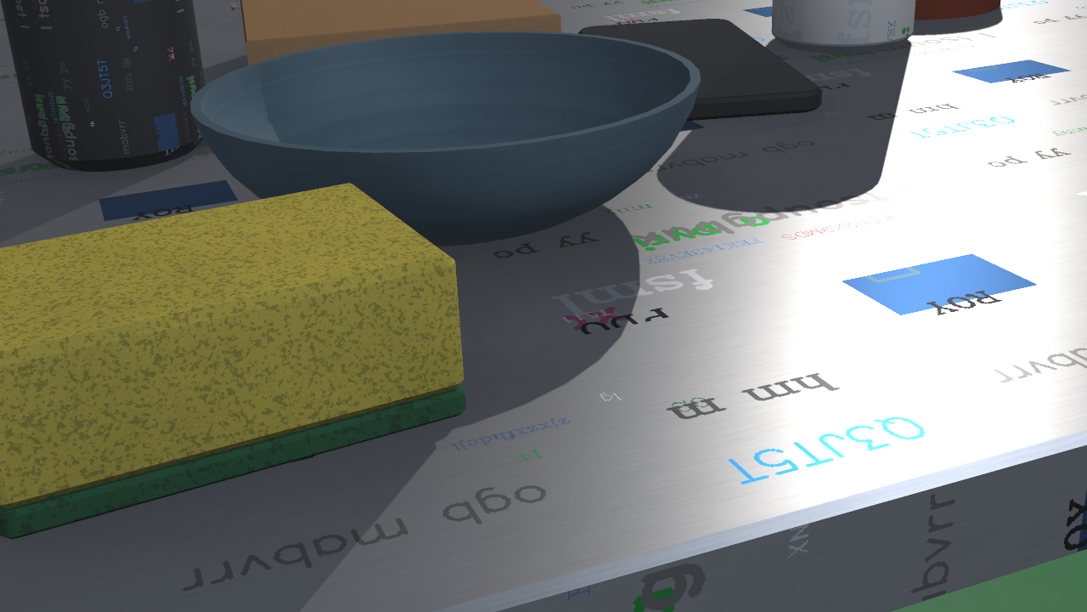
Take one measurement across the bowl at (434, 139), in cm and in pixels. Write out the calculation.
Physical size ≈ 13.0 cm
Edges: (214, 153), (683, 124)
Size in pixels = √((683 - 214)² + (153 - 124)²) = 470 px
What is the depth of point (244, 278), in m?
0.249
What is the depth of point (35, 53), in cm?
43.2
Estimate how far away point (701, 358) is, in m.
0.291
